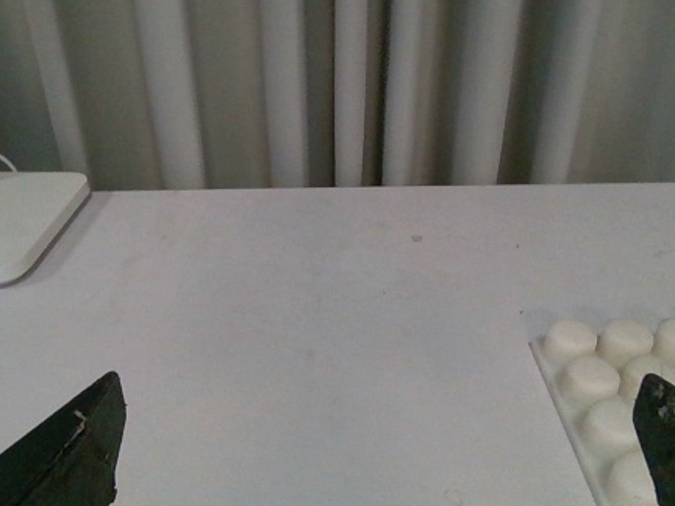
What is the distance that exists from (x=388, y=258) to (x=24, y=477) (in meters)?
0.417

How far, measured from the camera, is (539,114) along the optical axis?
0.582 meters

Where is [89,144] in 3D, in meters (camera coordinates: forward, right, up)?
(0.595, -0.241, 0.106)

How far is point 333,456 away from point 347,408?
36 millimetres

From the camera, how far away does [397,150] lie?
586 mm

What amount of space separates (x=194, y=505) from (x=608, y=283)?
32.4 centimetres

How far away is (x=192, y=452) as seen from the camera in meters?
0.312

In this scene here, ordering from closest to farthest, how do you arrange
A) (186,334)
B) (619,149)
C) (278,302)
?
(186,334) → (278,302) → (619,149)

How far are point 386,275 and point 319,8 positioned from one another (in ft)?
0.816

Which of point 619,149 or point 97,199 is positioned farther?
point 619,149

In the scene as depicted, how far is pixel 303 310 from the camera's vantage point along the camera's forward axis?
42.1cm

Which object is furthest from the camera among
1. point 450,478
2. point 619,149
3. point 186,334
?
point 619,149

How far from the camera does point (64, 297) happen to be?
0.433 meters

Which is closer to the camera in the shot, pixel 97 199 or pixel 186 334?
pixel 186 334

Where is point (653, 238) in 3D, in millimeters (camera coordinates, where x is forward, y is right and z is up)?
(511, 257, 12)

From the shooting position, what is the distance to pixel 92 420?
3.35 inches

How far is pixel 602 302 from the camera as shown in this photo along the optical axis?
0.431m

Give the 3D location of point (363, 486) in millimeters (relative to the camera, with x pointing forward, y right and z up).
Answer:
(295, 12, -111)

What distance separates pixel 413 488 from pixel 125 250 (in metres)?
0.306

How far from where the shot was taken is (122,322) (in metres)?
0.408

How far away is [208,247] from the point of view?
49.8cm

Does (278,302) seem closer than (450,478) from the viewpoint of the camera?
No

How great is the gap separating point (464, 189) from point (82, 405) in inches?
21.29
